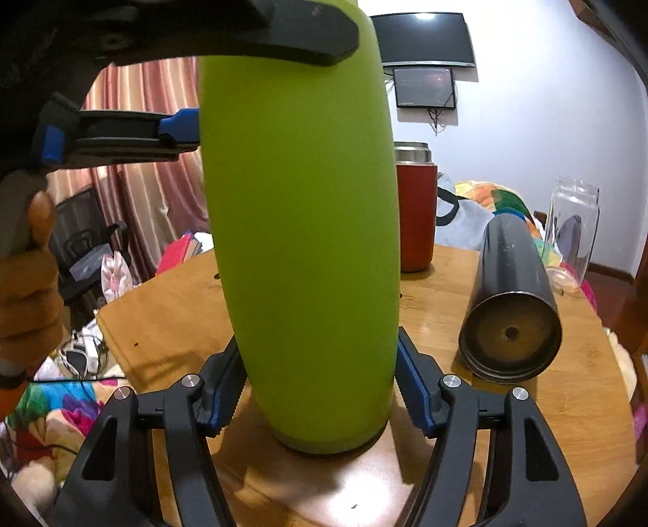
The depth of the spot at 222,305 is 9 inches.
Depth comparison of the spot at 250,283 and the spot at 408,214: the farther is the spot at 408,214.
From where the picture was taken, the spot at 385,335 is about 3 inches away.
